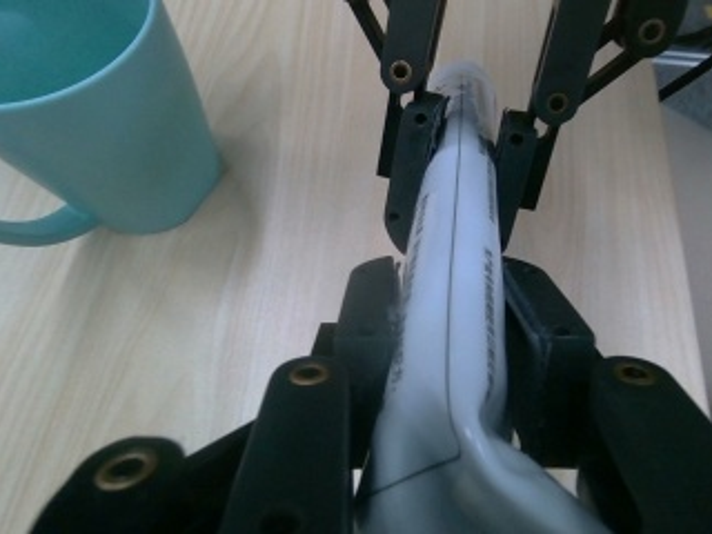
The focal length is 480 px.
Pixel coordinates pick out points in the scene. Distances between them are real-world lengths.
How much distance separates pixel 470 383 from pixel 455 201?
3.8 cm

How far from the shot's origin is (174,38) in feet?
0.621

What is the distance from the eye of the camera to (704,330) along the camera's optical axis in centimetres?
29.7

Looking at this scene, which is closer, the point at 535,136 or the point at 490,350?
the point at 490,350

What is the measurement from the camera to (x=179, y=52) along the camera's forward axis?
0.641 feet

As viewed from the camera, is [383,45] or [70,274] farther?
[70,274]

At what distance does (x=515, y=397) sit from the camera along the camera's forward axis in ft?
0.262

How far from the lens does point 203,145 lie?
0.237 meters

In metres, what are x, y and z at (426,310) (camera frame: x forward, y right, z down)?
(0.078, 0.012, 0.007)

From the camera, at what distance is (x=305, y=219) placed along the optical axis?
10.02 inches

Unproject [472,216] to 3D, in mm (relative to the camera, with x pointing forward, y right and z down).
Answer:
(90, 22, -9)

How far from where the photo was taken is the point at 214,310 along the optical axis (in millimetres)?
236

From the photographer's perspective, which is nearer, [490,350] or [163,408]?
[490,350]

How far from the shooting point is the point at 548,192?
25.6cm

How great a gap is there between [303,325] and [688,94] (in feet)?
4.339

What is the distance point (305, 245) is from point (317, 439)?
19.3 centimetres

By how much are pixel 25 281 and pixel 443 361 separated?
0.245m

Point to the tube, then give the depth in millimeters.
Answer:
(450, 279), 81 millimeters
